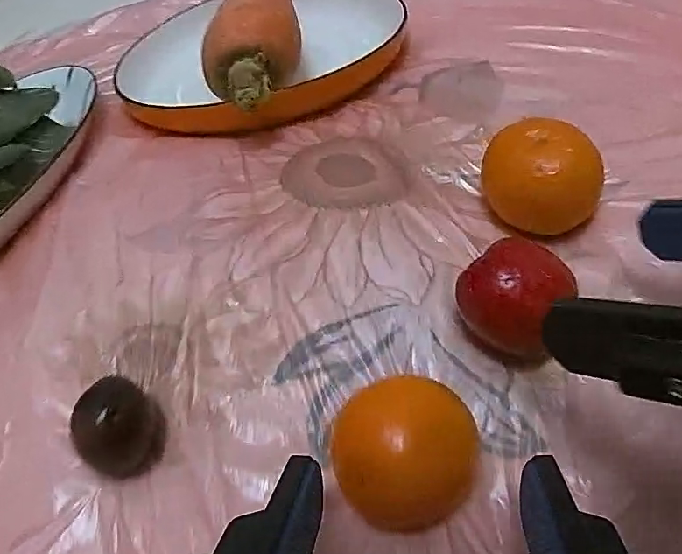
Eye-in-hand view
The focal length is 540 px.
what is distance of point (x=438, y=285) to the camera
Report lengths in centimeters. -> 17.3 cm
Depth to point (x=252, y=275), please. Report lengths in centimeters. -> 18.3 cm
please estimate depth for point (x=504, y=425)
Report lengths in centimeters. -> 14.0 cm
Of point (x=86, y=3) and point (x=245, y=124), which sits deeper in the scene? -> Point (x=86, y=3)
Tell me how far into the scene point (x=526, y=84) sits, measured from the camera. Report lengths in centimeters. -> 24.4 cm
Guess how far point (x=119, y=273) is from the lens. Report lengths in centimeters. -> 19.1 cm
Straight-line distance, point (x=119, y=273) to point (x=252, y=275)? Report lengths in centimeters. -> 5.4 cm
